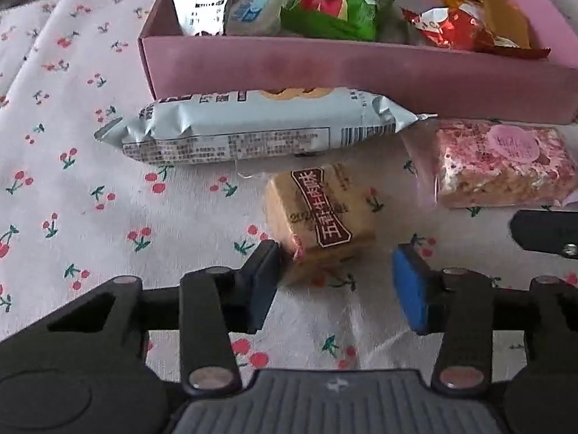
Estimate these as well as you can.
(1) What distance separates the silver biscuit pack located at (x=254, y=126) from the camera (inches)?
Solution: 6.7in
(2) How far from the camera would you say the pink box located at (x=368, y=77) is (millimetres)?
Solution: 201mm
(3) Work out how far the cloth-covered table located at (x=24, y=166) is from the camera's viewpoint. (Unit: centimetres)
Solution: 17.8cm
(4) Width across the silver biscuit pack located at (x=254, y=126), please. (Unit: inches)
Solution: 1.1in
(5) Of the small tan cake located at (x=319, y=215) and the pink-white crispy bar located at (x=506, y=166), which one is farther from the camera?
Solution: The pink-white crispy bar
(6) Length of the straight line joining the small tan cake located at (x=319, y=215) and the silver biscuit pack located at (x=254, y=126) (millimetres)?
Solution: 46mm
